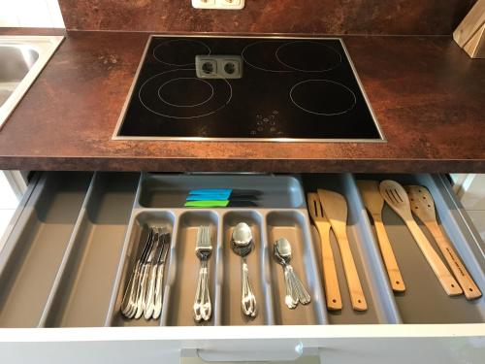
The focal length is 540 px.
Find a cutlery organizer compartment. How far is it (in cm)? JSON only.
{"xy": [184, 183], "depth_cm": 123.5}
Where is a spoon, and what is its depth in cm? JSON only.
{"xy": [242, 251], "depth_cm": 112.4}
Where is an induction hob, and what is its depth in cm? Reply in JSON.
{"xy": [247, 92], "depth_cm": 124.3}
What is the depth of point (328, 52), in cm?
139.2
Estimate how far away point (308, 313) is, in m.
1.052
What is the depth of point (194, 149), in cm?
107.2
